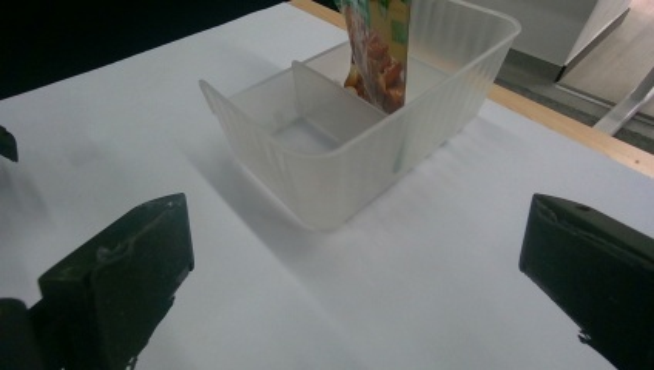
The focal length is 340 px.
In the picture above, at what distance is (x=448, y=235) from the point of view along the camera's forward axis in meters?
0.251

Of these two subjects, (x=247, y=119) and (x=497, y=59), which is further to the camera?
(x=497, y=59)

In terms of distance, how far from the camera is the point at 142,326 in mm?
66

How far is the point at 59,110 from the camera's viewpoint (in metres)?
0.370

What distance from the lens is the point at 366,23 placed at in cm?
24.0

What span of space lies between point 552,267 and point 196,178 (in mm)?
278

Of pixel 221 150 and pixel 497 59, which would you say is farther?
pixel 221 150

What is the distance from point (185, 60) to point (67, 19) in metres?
0.759

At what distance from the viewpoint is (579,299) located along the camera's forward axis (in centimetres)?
7.0

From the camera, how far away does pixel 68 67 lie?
37.77 inches

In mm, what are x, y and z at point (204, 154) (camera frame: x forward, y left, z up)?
(316, 115, 28)

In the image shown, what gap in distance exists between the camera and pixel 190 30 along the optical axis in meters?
1.155

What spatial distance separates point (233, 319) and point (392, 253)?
117 millimetres

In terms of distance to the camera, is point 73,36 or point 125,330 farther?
point 73,36

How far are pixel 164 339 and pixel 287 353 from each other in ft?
0.260

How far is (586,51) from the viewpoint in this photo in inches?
61.18

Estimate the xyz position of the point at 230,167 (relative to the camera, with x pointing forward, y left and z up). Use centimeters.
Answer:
(30.4, 8.7, 1.6)

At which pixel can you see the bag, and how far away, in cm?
[378,53], 23.7 cm
